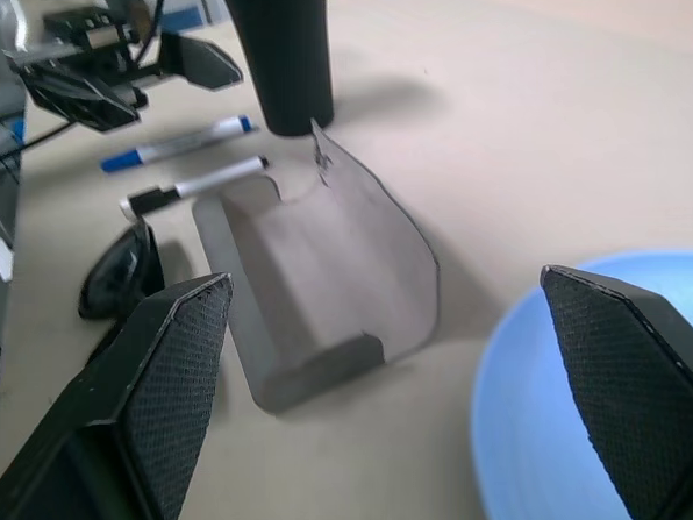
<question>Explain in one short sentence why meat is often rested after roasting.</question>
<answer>Resting lets the juices settle back through the meat, so less is lost when it is cut.</answer>
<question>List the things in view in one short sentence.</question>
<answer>There are two markers, a grey open tray, a dark cylindrical container, a round plate-like object, a shiny black object and parts of robot grippers on a pale table.</answer>
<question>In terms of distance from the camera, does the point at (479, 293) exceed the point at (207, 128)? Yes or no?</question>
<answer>No.</answer>
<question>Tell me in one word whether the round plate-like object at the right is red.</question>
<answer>Blue</answer>
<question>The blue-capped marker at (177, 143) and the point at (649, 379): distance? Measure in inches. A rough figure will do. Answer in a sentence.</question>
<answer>From the blue-capped marker at (177, 143) to the point at (649, 379) it is 16 in.</answer>
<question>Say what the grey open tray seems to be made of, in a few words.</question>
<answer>Probably plastic</answer>
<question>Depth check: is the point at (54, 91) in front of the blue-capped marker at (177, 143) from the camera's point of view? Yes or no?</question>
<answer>Yes.</answer>
